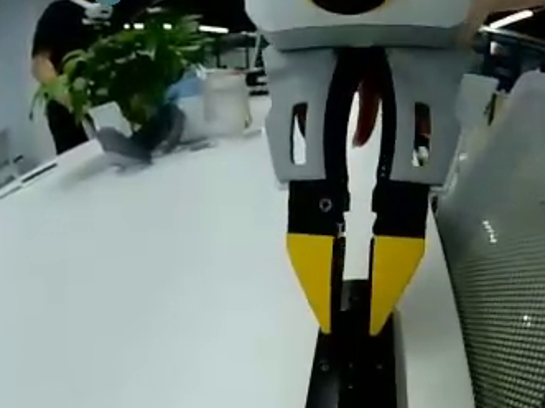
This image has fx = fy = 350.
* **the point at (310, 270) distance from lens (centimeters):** 14.3
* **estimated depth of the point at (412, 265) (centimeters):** 12.8
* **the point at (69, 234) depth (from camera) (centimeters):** 36.4
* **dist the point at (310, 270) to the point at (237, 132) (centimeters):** 58.1
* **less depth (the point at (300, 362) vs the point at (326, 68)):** point at (326, 68)
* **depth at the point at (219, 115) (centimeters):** 67.1
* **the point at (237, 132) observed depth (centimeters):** 69.1
